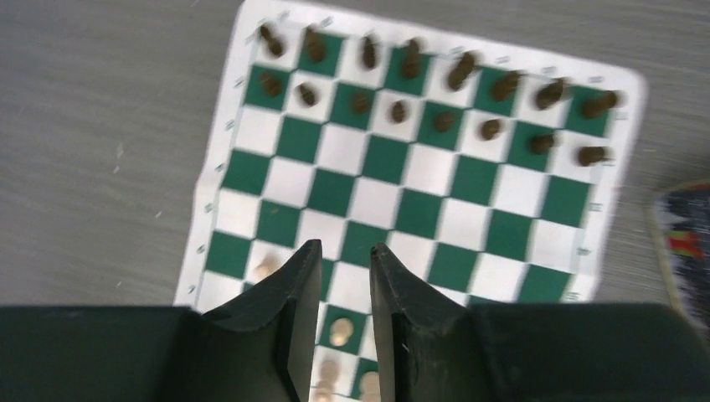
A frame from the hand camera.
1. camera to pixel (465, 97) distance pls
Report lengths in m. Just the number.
0.292
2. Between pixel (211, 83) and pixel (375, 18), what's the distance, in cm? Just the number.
14.9
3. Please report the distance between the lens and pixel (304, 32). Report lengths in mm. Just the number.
301
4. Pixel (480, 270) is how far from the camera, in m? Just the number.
0.293
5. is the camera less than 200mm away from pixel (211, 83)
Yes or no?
no
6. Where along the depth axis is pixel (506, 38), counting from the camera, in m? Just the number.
0.290
